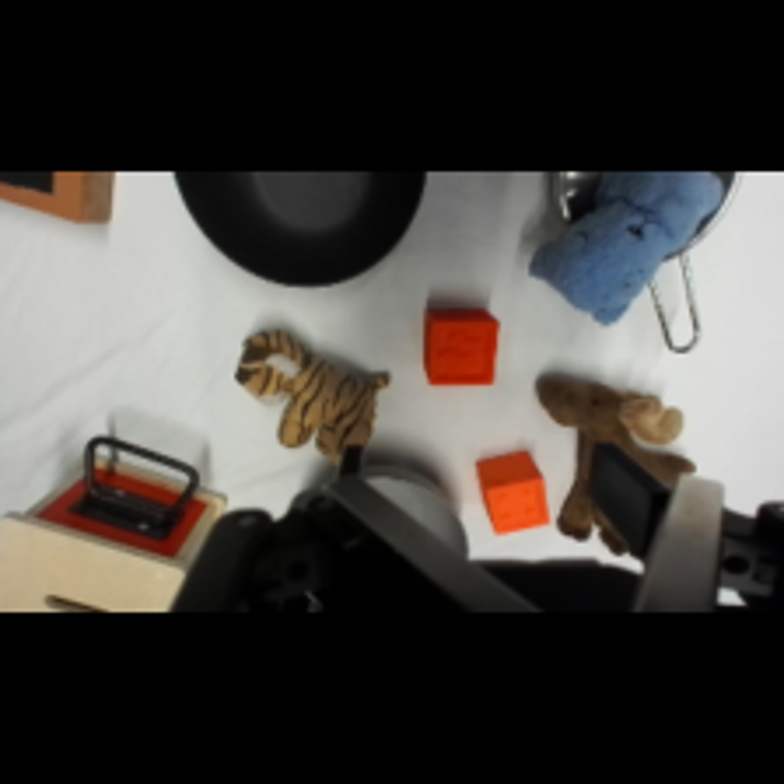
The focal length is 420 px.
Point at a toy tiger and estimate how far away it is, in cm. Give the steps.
Position in the image: (316, 390)
Endpoints: (238, 369), (374, 425)
Span in pixels = √((374 - 238)² + (425 - 369)²) = 147 px
Physical span ≈ 12.8 cm
Distance from the camera = focal length · physical span / span in pixels = 420 · 12.8 / 147 = 36.6 cm
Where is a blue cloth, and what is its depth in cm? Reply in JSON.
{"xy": [624, 236], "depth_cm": 28.5}
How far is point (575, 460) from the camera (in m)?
0.458
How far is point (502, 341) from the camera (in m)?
0.407
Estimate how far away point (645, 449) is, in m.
0.449
